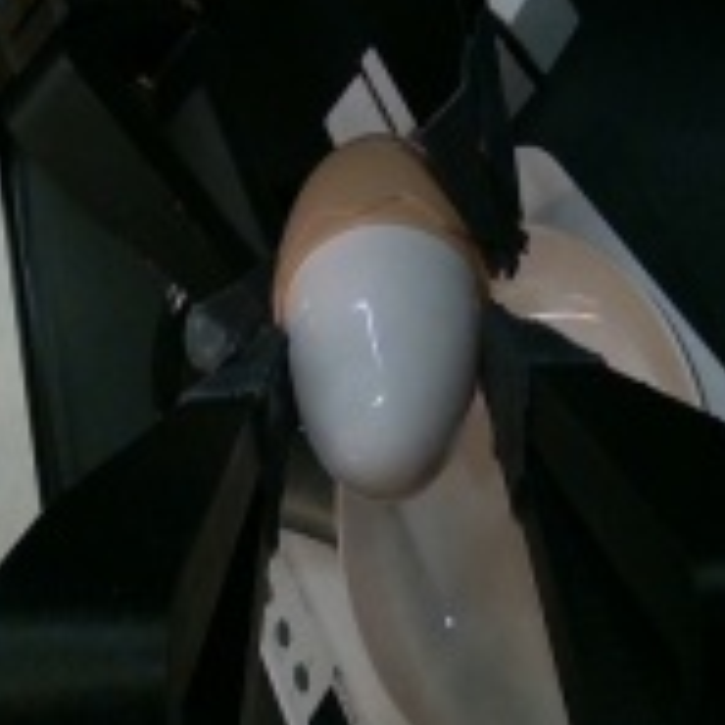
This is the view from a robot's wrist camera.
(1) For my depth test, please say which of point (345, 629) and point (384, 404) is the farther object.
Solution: point (345, 629)
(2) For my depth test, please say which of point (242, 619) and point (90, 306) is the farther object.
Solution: point (90, 306)
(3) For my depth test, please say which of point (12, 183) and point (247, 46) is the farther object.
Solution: point (12, 183)
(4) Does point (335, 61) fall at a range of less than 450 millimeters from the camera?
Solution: Yes.
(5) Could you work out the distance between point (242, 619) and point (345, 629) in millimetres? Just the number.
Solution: 160
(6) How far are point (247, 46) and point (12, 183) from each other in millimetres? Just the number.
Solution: 191
